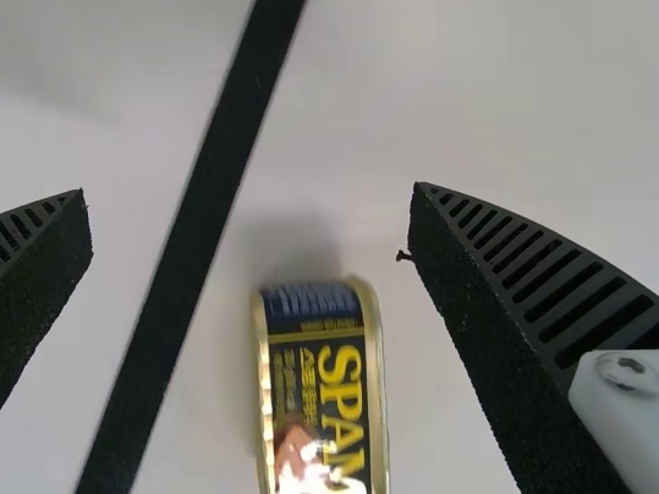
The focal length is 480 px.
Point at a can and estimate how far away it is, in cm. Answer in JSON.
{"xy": [318, 330], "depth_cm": 18.7}
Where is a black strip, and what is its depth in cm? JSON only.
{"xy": [109, 473], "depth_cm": 22.0}
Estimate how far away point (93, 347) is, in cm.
22.0
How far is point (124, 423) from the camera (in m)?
0.222
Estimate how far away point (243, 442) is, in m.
0.231
